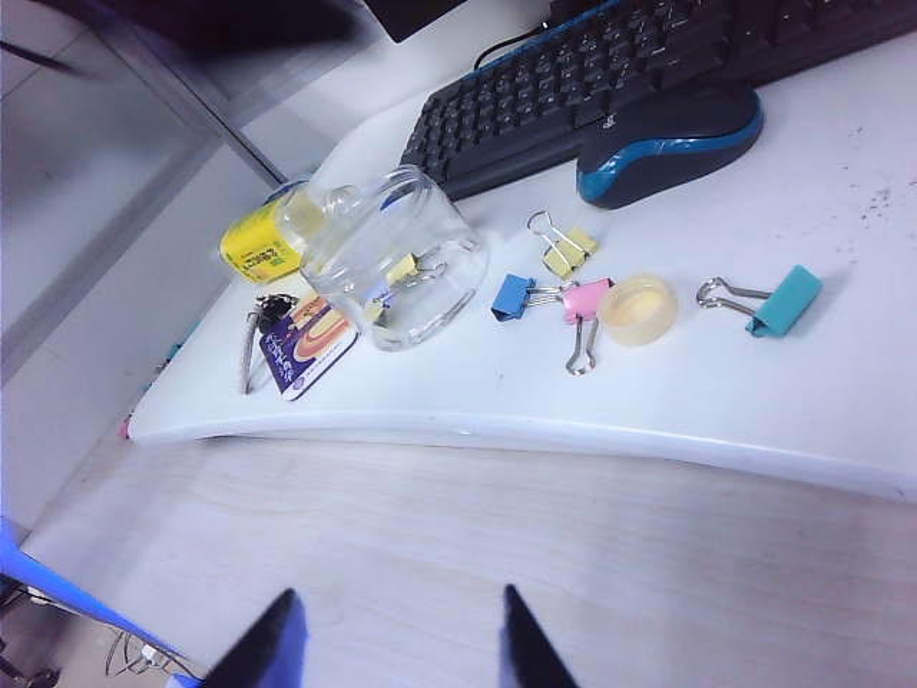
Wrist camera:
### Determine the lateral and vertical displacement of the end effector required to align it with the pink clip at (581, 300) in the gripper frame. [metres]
The in-plane displacement from the gripper axis to the pink clip at (581, 300) amounts to 0.059 metres right and 0.065 metres down.

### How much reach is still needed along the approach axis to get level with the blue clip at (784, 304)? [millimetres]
147 millimetres.

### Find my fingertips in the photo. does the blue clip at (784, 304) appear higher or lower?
The blue clip at (784, 304) is higher in the photo.

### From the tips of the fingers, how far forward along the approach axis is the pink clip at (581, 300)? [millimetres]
The pink clip at (581, 300) is 216 millimetres ahead.

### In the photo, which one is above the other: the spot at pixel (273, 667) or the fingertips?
The fingertips appear above the spot at pixel (273, 667) in the photo.

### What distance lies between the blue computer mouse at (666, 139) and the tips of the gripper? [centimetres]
Around 28.3 centimetres to the blue computer mouse at (666, 139).

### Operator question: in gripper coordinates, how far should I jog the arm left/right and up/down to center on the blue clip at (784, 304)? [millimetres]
The in-plane displacement from the gripper axis to the blue clip at (784, 304) amounts to 120 millimetres right and 29 millimetres down.

